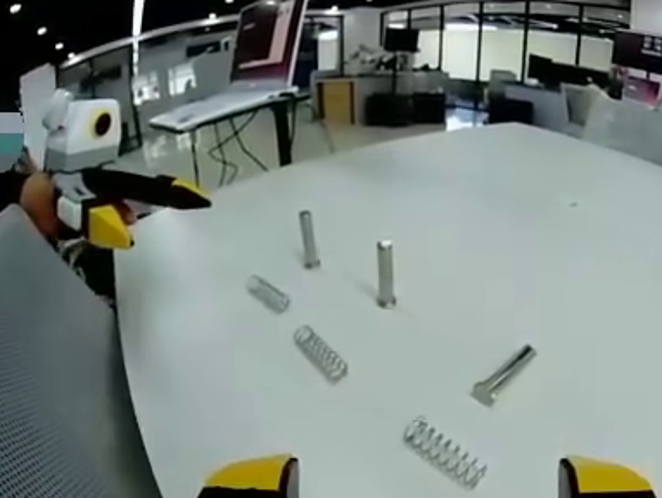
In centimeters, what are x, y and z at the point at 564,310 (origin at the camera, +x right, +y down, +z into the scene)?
(19.7, 4.8, 26.2)

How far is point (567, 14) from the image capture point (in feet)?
11.097

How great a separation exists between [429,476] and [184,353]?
0.717 ft

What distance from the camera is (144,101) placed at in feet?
14.884

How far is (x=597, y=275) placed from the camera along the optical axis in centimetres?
30.1

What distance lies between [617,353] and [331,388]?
0.221 metres

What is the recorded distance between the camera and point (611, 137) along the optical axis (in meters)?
0.868

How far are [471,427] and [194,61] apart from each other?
18.876 feet

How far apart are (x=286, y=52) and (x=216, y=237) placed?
1.493ft

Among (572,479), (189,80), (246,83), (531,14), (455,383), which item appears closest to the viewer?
(572,479)

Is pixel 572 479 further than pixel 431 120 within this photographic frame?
No

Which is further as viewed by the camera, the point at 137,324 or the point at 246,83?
the point at 246,83

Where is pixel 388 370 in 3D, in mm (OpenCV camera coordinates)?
(38, 83, 239)

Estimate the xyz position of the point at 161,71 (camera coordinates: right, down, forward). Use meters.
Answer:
(-2.624, -2.649, 4.563)

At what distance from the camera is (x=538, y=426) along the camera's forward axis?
6.88 inches

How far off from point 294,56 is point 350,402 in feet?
2.256

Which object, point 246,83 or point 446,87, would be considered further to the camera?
point 446,87

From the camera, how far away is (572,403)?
0.181 m

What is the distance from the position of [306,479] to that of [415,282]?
8.03 inches

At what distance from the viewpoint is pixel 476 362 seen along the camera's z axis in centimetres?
23.2

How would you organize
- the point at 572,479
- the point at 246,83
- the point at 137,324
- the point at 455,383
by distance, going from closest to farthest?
the point at 572,479 < the point at 455,383 < the point at 137,324 < the point at 246,83

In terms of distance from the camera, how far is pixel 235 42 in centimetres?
89.8

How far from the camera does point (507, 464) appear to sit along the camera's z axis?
0.519 ft
